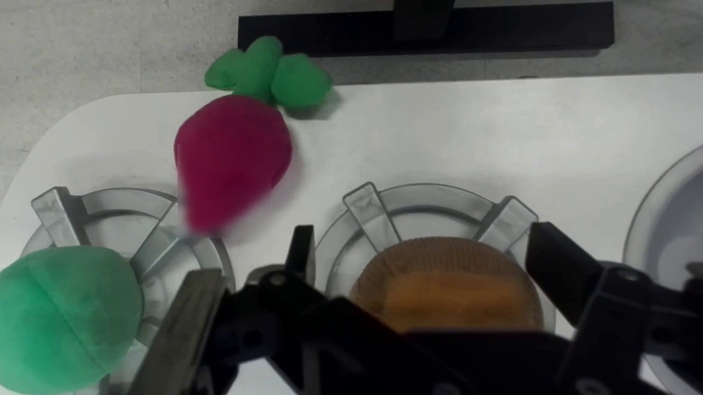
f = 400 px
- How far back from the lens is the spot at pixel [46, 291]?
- About 17.3 cm
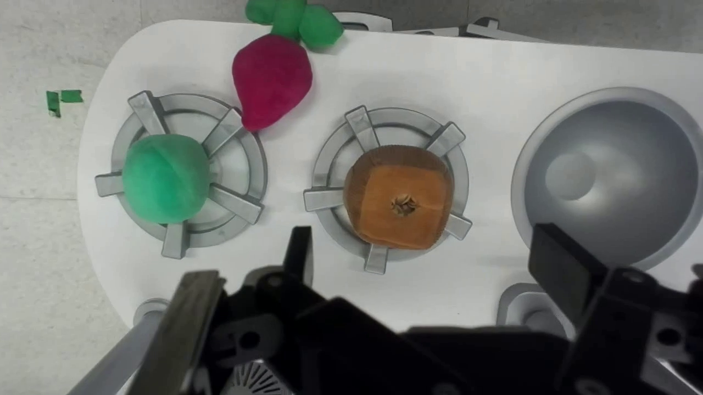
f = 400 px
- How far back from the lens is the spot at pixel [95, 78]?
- About 84.0 cm
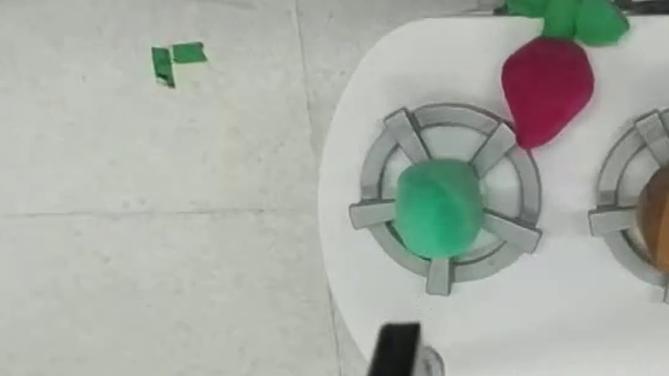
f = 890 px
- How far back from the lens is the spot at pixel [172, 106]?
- About 129.0 cm
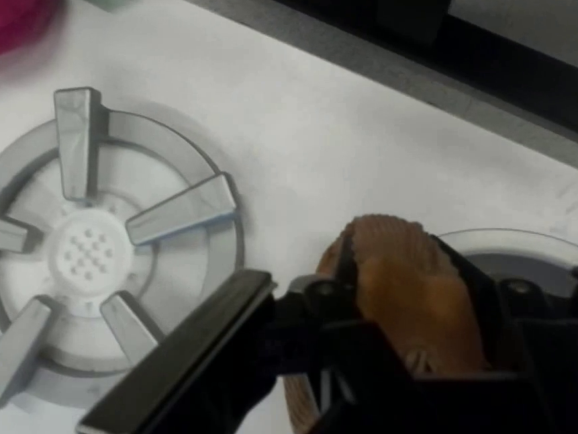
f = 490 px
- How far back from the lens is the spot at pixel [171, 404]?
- About 8.1 cm
